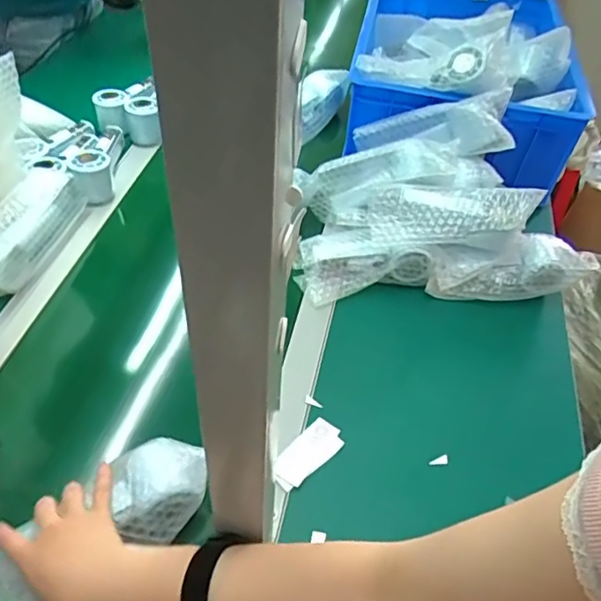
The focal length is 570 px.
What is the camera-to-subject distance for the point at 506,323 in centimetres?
72.3

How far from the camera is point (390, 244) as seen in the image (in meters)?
0.713

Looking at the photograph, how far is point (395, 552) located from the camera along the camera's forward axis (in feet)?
1.098

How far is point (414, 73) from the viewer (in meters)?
0.767

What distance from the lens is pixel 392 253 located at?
0.723m

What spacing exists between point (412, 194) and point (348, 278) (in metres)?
0.133

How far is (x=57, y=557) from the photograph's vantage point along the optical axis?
43.6 cm

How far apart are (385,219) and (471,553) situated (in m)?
0.481

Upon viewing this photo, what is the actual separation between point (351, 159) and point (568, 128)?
29.6 cm

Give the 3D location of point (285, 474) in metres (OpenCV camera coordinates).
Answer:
(-0.014, 0.173, 0.562)

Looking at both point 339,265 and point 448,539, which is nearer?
point 448,539

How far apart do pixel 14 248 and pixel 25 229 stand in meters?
0.034

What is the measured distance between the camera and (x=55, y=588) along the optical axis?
0.424 meters

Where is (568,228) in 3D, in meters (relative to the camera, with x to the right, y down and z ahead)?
(0.657, -0.176, 1.384)

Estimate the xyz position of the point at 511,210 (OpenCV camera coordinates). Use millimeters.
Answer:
(256, -110, 686)

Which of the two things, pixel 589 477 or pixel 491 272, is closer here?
pixel 589 477

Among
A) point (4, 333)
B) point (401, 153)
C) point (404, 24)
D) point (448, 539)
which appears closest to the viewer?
point (448, 539)

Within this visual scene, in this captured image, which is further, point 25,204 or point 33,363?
point 33,363

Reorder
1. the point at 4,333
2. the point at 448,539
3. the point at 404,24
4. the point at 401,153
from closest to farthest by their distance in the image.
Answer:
1. the point at 448,539
2. the point at 4,333
3. the point at 401,153
4. the point at 404,24

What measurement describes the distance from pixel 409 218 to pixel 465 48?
26.2cm

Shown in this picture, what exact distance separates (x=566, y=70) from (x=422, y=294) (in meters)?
0.418

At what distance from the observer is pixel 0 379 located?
2.290ft

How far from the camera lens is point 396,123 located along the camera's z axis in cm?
76.8
